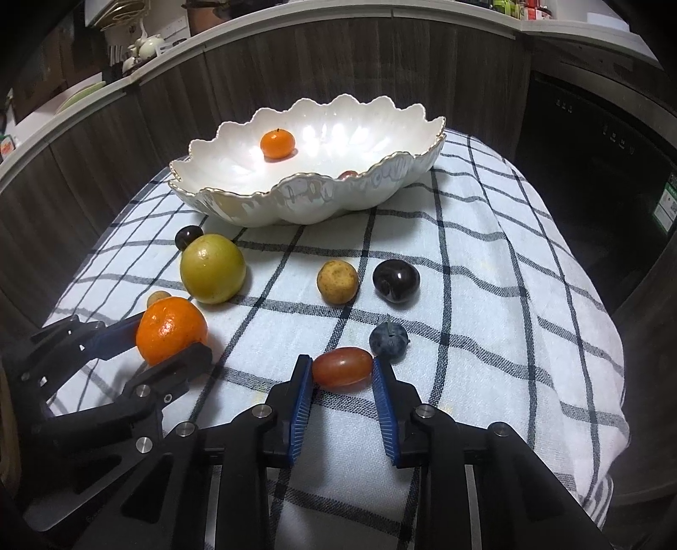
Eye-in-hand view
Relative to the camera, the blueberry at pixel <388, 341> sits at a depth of 13cm.
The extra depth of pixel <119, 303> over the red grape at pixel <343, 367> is 7cm.
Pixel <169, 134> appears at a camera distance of 72cm.
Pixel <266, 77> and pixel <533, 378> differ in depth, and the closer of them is pixel <533, 378>.
